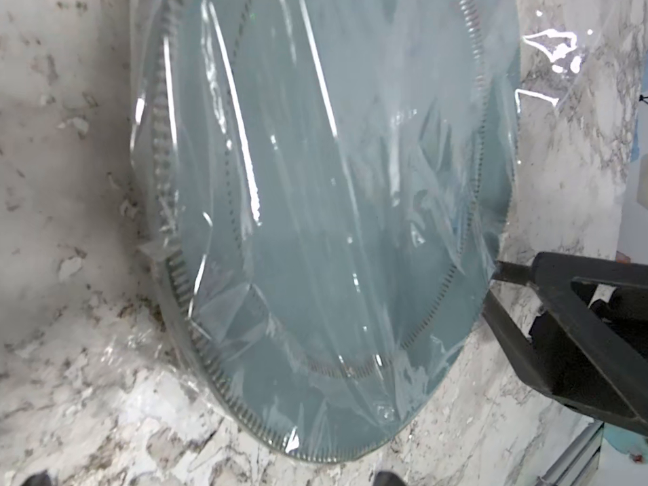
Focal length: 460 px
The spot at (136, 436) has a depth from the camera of 13cm.
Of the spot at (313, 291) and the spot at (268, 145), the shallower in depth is the spot at (268, 145).
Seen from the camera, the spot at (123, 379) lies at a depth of 12cm.
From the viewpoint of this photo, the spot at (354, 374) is 19cm away.
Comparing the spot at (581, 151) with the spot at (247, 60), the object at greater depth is the spot at (581, 151).
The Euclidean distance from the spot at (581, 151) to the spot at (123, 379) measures 46cm.
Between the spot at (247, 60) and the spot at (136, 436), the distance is 11cm.
